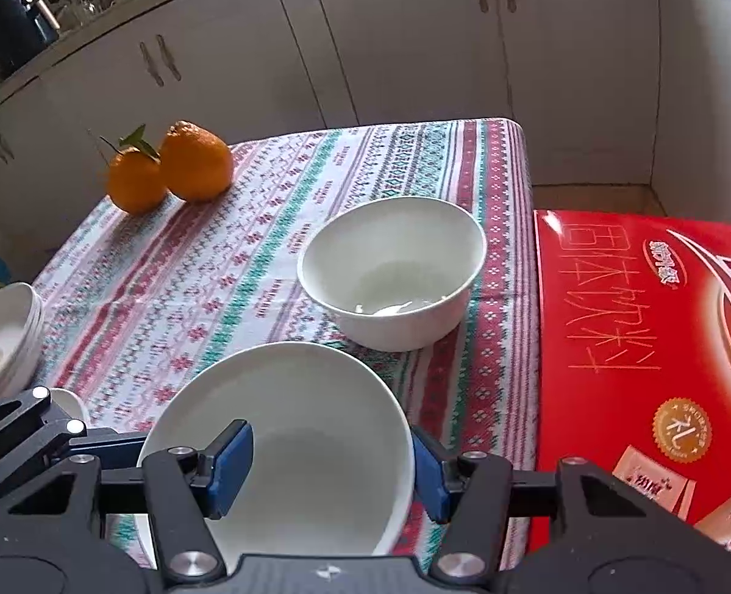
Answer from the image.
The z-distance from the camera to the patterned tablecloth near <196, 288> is 37 centimetres.
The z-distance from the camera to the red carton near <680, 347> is 24 centimetres.
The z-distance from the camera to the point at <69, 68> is 100 centimetres.
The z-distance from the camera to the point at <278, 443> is 16 centimetres.
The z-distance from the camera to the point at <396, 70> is 97 centimetres.
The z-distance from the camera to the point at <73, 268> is 46 centimetres.
